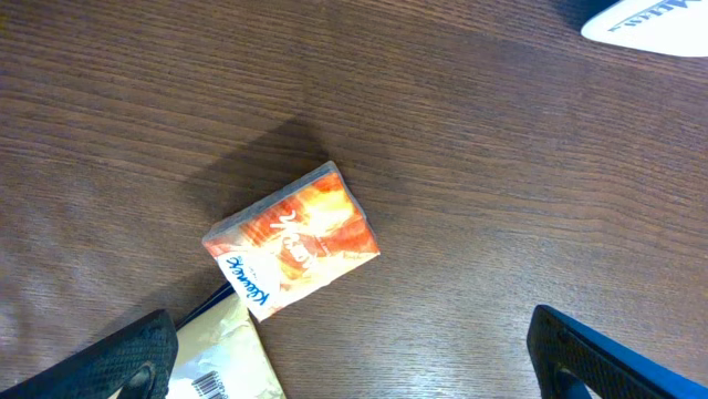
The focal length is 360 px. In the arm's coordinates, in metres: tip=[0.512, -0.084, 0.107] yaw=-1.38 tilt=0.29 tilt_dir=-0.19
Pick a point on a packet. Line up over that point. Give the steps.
Packet: at (299, 238)
Where the gripper would land: (334, 237)
Offset right in the image: about -0.016 m
Offset up in the image: about 0.000 m
Image right, in the arm's axes = (cos(yaw), sin(yaw)) = (cos(-1.38), sin(-1.38)) = (0.190, -0.982)
Image up, in the arm's axes = (-sin(yaw), cos(yaw)) = (0.982, 0.190)
Move = offset right * image right + offset up * image up = -0.016 * (0.190, -0.982) + 0.000 * (0.982, 0.190) = (-0.003, 0.016) m
Goal = tip + move = (0.512, -0.084) + (-0.003, 0.016) = (0.509, -0.068) m
Distance to move = sqrt((-0.003)^2 + 0.016^2) = 0.016 m
Lined up already (within 0.02 m)? 0.016 < 0.02, so yes
